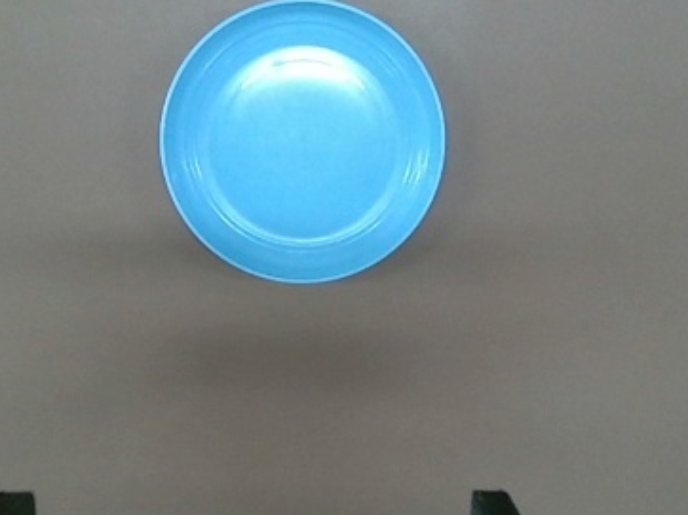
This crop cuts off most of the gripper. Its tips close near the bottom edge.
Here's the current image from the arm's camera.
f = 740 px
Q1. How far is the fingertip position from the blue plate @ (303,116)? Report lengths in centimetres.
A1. My estimate: 38.3 cm.

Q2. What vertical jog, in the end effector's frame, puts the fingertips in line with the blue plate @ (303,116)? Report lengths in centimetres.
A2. It's 10.9 cm up.

